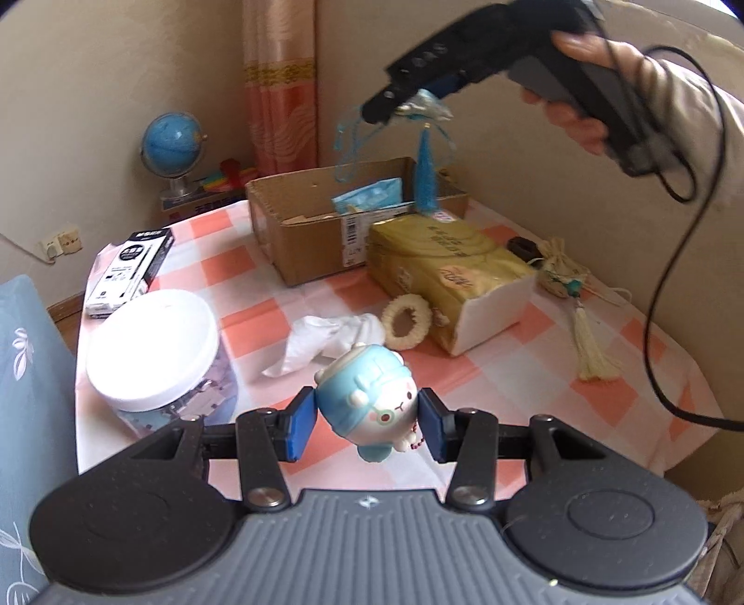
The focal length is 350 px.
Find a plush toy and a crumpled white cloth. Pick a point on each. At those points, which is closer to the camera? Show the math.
Plush toy: at (369, 399), depth ≈ 14.0 cm
Crumpled white cloth: at (326, 337), depth ≈ 25.2 cm
Compare the depths: 14.0 < 25.2
Answer: plush toy
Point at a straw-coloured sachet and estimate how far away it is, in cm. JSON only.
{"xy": [560, 275], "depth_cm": 32.8}
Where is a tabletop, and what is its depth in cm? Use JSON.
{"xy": [605, 381], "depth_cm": 25.4}
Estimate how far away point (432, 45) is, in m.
0.151
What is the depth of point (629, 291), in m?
0.348
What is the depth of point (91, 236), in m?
0.960
